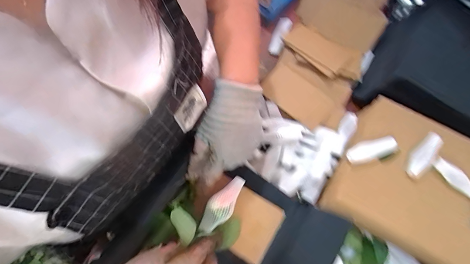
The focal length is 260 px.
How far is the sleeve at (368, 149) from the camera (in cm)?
43.9
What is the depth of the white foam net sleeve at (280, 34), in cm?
57.9
